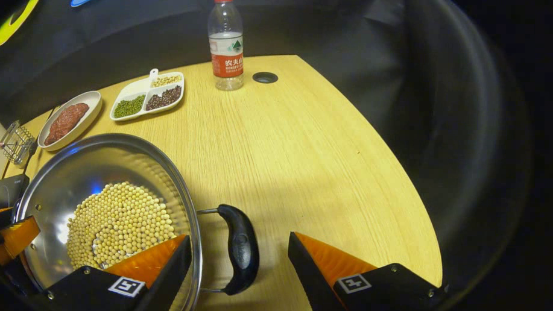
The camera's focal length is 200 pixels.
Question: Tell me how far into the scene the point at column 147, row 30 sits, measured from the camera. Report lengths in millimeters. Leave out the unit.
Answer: 273

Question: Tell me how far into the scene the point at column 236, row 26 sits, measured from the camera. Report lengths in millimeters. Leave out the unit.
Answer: 240

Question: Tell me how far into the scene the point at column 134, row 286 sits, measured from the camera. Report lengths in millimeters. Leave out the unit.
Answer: 48

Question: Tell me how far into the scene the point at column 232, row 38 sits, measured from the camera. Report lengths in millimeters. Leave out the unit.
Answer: 252

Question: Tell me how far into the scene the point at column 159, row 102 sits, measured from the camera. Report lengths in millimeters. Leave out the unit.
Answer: 272

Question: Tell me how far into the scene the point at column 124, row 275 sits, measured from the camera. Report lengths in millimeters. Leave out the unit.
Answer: 58

